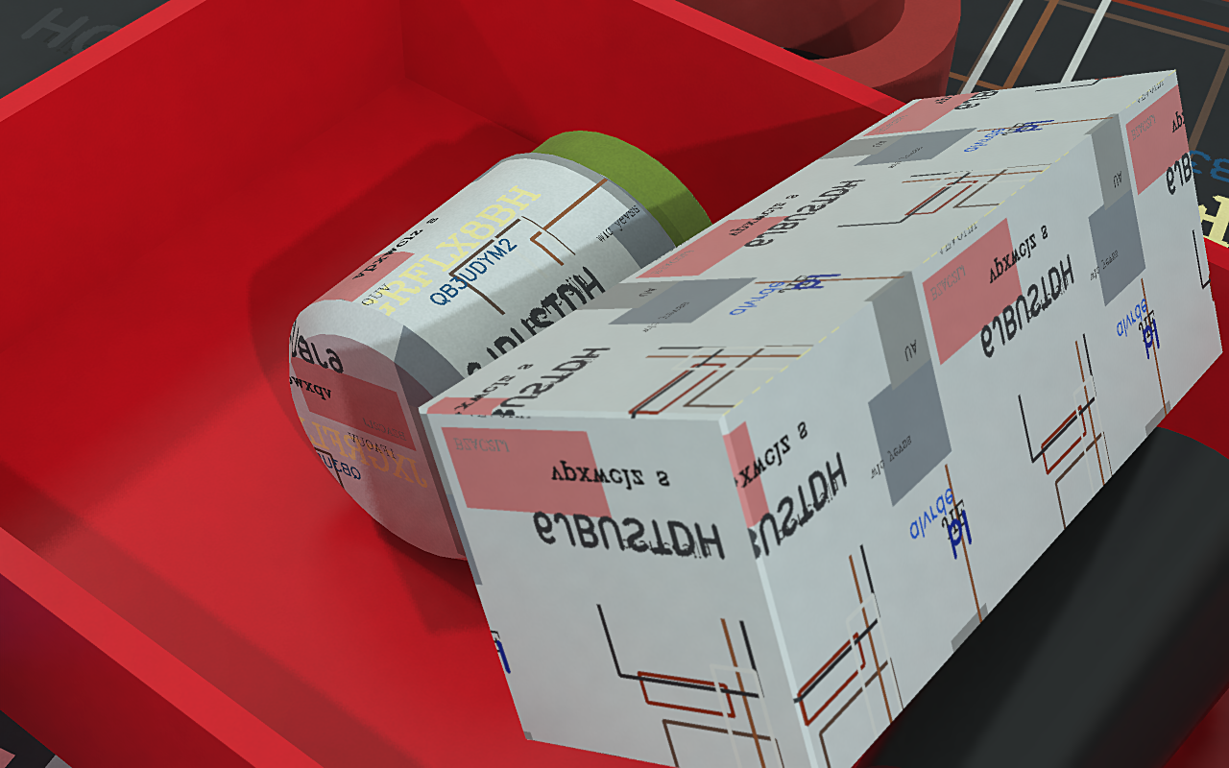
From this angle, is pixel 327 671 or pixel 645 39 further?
pixel 645 39

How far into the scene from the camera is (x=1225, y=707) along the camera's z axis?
0.43m

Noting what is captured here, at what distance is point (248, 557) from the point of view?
0.46 metres

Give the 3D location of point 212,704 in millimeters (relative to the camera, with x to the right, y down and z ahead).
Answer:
(-79, 63, 344)

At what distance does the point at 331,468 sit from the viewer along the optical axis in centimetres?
46.0

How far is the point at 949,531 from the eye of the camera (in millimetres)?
337

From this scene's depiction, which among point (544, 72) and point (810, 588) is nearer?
point (810, 588)

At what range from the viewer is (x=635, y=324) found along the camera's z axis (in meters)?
0.34

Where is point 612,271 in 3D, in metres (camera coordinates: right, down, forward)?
(-0.001, -0.028, 0.434)

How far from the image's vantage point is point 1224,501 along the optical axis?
1.303 ft

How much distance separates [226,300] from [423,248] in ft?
0.40

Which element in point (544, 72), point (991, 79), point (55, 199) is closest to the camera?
point (55, 199)

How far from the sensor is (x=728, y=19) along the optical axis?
61.9cm

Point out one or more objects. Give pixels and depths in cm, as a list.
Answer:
- box (831, 426): 30.5 cm

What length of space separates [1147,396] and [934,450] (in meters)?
0.10

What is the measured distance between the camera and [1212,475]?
1.312 ft

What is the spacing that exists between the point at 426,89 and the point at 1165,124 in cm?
27.5

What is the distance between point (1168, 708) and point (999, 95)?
0.16m
